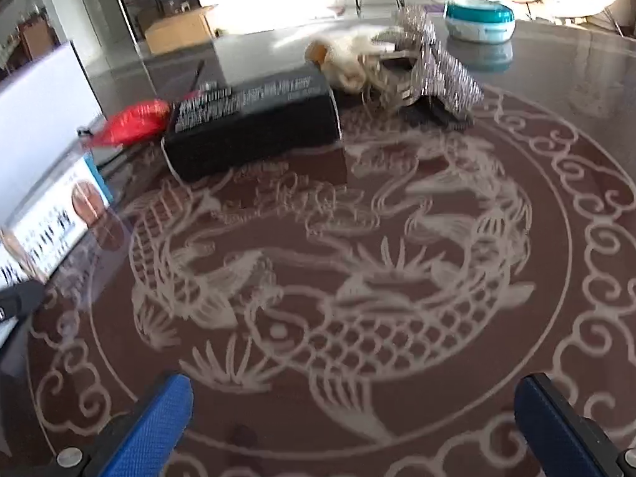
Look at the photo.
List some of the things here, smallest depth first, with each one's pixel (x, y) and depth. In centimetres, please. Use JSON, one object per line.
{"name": "black box", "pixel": [214, 131], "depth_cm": 19.6}
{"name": "red plastic package", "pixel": [143, 120], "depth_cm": 22.0}
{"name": "teal round container", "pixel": [484, 22], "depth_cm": 29.4}
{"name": "cardboard box", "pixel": [192, 27], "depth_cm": 220.0}

